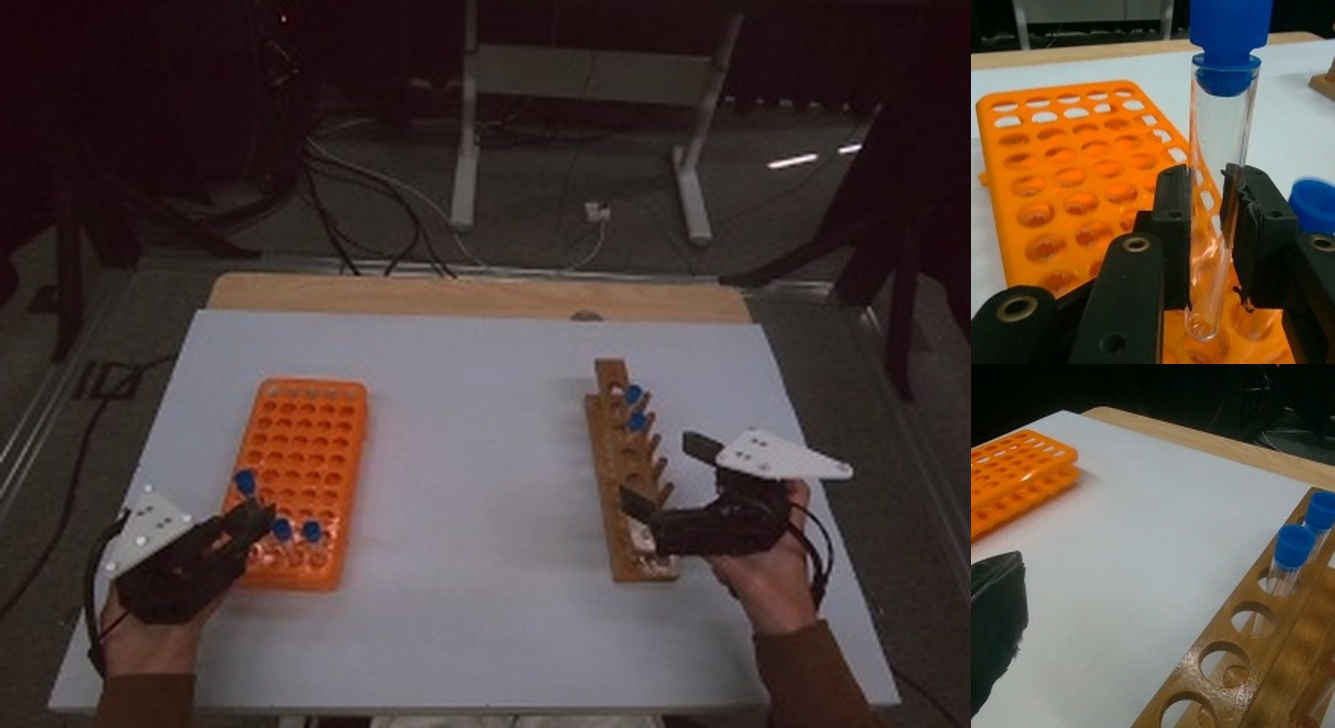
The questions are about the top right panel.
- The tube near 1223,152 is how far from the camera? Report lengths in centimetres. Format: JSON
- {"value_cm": 7.1}
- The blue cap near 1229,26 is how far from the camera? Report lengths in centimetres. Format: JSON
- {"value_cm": 5.8}
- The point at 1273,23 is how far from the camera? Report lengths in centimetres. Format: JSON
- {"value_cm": 148.5}
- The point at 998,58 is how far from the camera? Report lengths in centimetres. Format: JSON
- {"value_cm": 45.2}
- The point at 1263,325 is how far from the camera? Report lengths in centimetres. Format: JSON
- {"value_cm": 12.0}
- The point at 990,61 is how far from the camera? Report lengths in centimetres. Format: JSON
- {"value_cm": 44.0}
